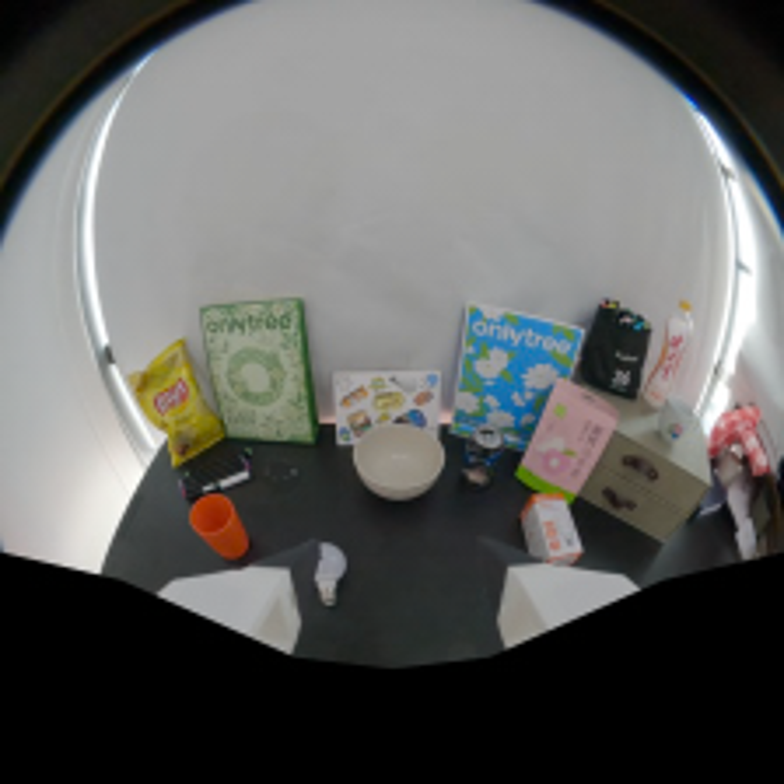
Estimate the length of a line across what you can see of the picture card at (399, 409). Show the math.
Real size ≈ 21.0 cm
Opposite edges: (334, 409), (439, 409)
Apparent size = 439 − 334 = 105 px
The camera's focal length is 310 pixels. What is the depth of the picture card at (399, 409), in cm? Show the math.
Distance from the camera = focal length × real size / apparent size = 310 × 21.0 / 105 = 62.0 cm
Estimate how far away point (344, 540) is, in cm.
43.2
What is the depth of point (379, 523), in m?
0.463
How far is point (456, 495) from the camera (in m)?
0.510
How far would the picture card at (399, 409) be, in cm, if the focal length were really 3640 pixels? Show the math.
Distance from the camera = focal length × real size / apparent size = 3640 × 21.0 / 105 = 728.0 cm
